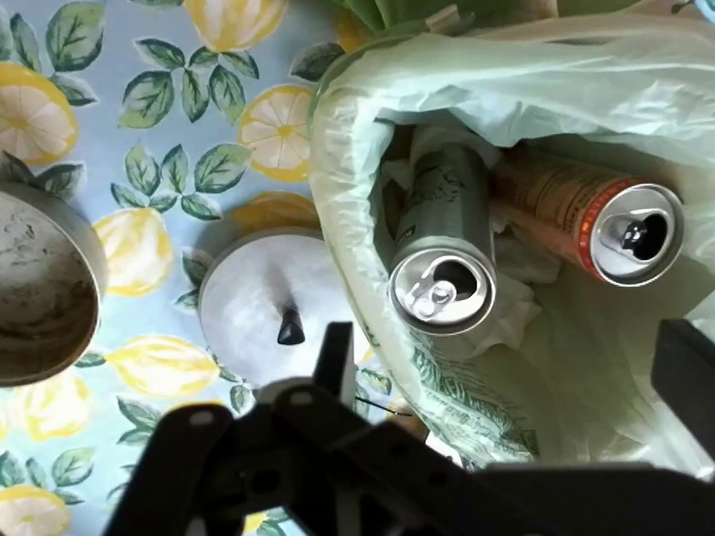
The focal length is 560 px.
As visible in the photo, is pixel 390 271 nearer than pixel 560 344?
Yes

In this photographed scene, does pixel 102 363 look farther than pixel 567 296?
Yes

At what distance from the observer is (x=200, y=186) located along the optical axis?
1.502 feet

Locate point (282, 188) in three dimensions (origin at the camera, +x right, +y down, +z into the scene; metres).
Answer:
(-0.060, -0.064, 0.462)

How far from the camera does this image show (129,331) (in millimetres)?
502

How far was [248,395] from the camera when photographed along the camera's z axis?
1.757 ft

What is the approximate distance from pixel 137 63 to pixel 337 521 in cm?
40.6

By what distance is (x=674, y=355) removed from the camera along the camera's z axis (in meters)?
0.14

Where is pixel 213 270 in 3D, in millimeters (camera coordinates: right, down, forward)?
(-115, 2, 464)

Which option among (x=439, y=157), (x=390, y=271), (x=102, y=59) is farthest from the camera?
(x=102, y=59)

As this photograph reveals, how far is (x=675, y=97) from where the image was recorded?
0.683 feet

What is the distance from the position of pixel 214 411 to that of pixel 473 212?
220 millimetres

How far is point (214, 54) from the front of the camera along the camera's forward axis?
0.42 m

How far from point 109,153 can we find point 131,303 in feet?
0.42

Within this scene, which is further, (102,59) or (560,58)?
(102,59)

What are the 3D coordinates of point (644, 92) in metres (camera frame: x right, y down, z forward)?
(0.110, -0.068, 0.208)

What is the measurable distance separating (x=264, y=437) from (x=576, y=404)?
0.29 m

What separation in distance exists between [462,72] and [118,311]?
0.38 m

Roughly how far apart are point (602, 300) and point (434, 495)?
1.114 feet

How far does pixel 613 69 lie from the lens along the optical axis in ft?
0.68

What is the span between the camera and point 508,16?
1.333 feet

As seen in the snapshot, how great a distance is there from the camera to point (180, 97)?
432 millimetres

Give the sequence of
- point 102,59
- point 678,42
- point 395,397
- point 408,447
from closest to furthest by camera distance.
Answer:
point 408,447
point 678,42
point 102,59
point 395,397
